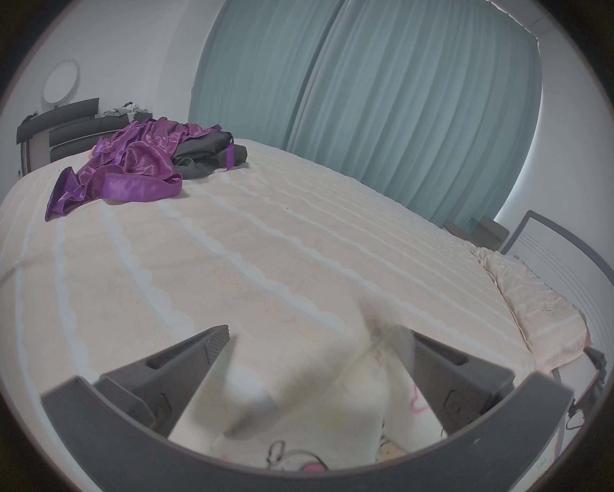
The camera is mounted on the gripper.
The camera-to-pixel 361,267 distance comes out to 21.6 centimetres.
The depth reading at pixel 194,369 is 5.6 centimetres.
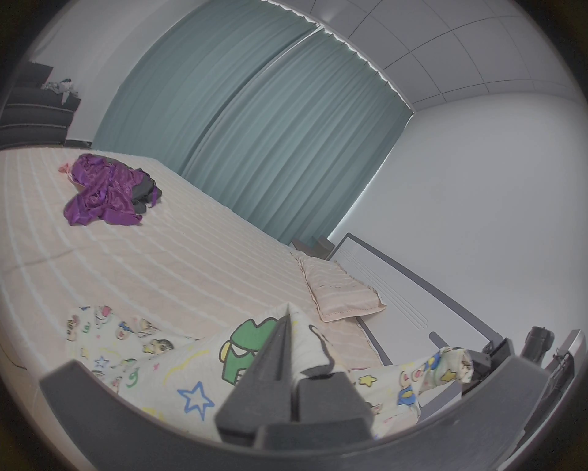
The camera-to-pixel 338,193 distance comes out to 177.6 centimetres.
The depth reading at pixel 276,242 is 138.8 centimetres.
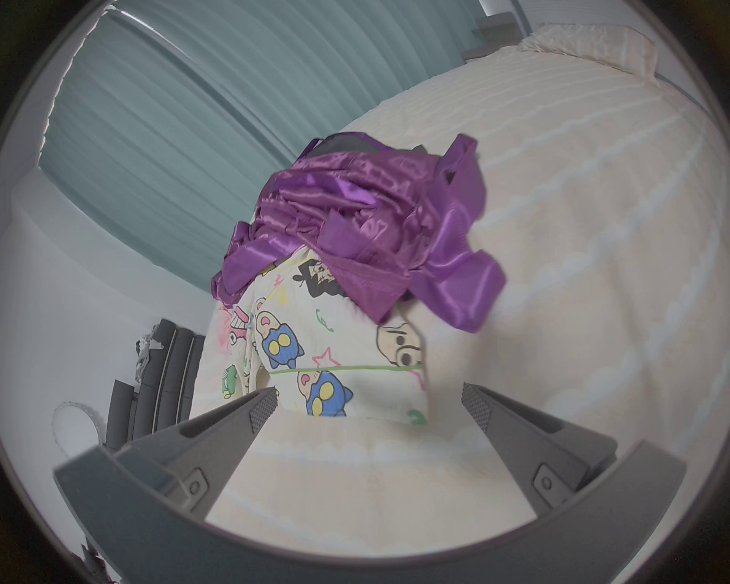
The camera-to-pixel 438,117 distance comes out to 30.6 centimetres.
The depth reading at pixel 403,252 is 14.7 centimetres.
